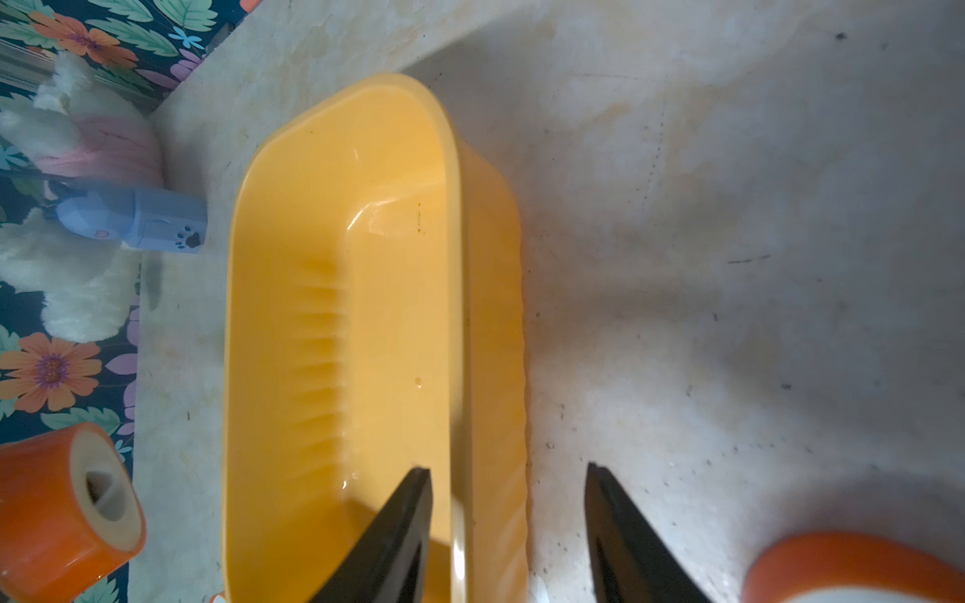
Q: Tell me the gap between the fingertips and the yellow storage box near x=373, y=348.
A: 14.0cm
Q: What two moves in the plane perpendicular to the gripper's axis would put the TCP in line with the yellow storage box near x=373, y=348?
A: left by 7.6cm, then down by 3.4cm
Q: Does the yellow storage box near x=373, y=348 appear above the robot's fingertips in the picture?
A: yes
